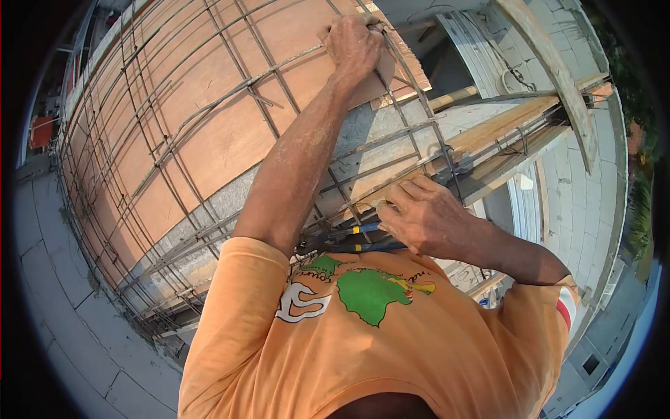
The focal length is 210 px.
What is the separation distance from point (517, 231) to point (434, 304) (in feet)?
7.25

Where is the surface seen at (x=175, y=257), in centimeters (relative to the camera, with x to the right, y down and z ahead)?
(-36.5, 10.5, 35.4)

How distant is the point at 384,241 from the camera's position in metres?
0.38

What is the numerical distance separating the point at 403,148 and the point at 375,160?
1.98 inches

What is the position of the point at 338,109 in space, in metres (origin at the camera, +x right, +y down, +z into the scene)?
(-0.004, -0.113, 0.223)

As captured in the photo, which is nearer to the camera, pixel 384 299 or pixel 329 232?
pixel 384 299

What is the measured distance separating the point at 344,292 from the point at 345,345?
0.235 ft

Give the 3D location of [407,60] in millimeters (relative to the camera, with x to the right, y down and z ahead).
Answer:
(108, -249, 280)

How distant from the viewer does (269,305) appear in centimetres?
18.1

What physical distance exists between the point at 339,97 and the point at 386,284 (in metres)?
0.22

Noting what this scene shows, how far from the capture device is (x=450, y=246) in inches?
8.41

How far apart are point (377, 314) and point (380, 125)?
27.1cm

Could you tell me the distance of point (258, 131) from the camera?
30.4cm

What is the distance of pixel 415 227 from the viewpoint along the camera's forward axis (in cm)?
22.0

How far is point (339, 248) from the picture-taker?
363mm

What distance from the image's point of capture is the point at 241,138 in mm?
304

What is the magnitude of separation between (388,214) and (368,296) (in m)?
0.10

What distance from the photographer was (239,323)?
0.15 metres

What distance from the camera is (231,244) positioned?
199mm
